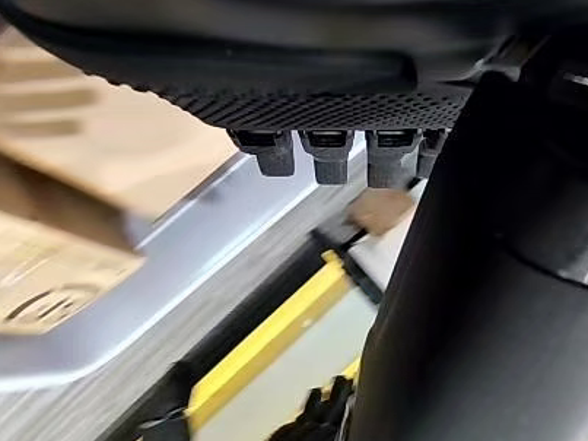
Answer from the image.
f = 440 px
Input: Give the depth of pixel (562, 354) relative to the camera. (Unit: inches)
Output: 2 in
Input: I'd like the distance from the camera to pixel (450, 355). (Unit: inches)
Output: 2 in
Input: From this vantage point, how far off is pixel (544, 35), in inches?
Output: 2 in
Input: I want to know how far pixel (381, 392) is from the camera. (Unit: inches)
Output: 3 in
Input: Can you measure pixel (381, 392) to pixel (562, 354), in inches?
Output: 1 in
